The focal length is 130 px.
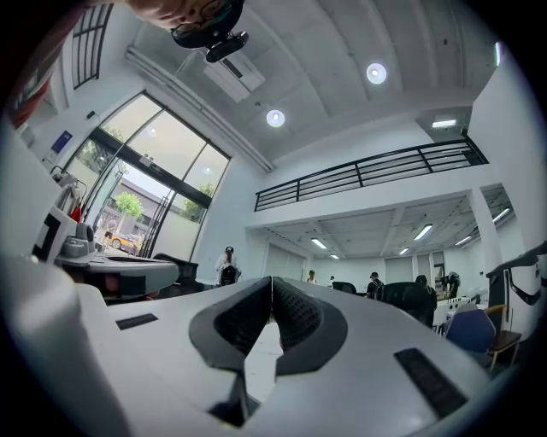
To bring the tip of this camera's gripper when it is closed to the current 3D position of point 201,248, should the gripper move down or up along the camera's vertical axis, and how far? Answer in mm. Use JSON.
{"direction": "down", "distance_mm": 677}

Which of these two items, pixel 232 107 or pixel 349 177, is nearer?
pixel 349 177

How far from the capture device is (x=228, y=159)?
3.772 m

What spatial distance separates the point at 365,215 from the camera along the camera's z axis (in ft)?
8.070

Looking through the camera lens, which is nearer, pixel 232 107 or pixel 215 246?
pixel 215 246

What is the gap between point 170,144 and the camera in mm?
2442

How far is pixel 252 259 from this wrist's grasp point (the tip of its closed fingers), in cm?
379.1

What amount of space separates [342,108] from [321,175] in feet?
8.624

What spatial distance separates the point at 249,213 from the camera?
12.080 ft

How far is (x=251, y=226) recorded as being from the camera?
3482mm

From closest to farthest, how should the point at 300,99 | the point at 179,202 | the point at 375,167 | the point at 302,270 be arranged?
1. the point at 375,167
2. the point at 179,202
3. the point at 300,99
4. the point at 302,270

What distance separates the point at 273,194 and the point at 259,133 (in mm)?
2505

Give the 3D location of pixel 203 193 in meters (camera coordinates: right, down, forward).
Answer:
(-1.811, -0.583, 3.038)

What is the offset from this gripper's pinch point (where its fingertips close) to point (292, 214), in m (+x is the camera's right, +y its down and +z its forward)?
(0.407, -0.080, 2.646)

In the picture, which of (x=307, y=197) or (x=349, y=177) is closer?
(x=349, y=177)

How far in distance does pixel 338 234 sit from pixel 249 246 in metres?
2.677

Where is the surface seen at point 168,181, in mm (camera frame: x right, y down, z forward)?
(-2365, -777, 2355)

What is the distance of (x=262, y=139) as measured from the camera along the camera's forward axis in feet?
14.559

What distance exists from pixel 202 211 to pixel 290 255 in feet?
12.840

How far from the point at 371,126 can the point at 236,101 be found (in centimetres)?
363.3

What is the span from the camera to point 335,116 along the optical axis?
3.236 meters

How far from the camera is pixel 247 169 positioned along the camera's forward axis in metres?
4.031

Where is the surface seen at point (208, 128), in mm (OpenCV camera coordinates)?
(-1848, -2451, 2947)

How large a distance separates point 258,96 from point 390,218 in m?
4.881

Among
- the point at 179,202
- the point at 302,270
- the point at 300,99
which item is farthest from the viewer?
the point at 302,270

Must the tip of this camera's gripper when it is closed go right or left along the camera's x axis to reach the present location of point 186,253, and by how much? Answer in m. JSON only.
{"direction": "left", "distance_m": 1.966}

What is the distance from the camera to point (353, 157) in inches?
103.24
